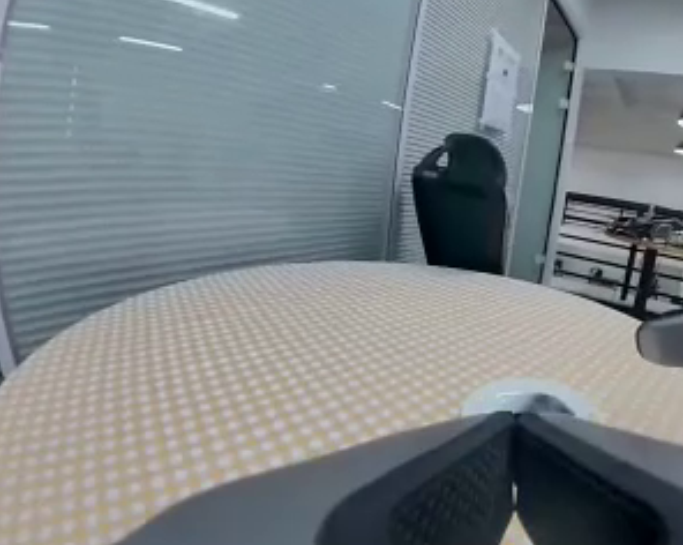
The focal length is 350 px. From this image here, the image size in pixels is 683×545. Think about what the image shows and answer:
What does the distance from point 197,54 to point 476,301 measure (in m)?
0.78

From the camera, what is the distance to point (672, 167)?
267.9 cm

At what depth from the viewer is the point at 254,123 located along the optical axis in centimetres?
84.8

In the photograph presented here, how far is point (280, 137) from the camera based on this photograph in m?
0.90

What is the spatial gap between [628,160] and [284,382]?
458.0 cm

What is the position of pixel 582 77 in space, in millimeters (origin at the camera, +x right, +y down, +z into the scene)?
(1837, -1653, 2127)

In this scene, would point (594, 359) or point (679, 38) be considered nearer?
point (594, 359)

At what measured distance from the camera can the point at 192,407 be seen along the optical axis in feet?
1.24

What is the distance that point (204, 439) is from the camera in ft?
1.09

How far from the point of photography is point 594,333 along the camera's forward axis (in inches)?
19.16

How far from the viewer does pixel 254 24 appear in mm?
758

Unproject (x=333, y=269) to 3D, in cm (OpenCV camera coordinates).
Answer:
(-1.9, -0.8, 84.8)

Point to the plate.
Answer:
(529,402)

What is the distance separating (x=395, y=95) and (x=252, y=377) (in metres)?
0.99

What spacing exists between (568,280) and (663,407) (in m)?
3.24

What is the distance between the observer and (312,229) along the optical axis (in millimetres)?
1042

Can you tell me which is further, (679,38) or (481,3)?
(679,38)

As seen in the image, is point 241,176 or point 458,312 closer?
point 458,312
